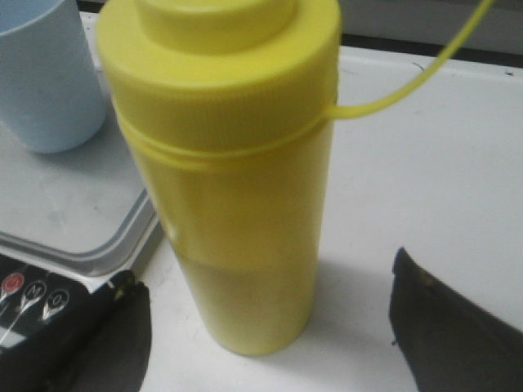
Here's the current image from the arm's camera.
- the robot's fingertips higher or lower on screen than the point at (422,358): higher
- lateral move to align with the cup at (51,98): left by 11 cm
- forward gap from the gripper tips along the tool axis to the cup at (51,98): 12 cm
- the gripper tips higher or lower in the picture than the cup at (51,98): lower
